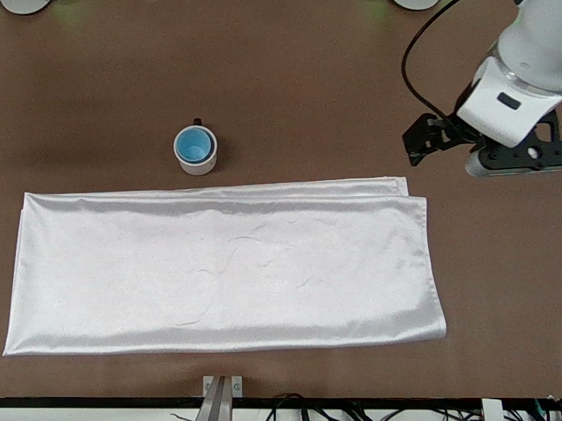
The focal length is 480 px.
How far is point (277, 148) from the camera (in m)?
1.133
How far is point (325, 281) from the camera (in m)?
1.020
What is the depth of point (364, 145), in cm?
113.1
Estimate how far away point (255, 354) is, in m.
0.965
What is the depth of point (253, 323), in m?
0.995
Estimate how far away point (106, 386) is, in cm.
96.5
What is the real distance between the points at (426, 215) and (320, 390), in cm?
43.4
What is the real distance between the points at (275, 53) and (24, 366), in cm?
92.0
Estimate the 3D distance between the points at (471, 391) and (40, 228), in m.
0.959
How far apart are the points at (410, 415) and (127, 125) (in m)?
0.870
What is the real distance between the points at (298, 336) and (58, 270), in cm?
53.1
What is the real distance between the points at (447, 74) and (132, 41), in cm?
80.4
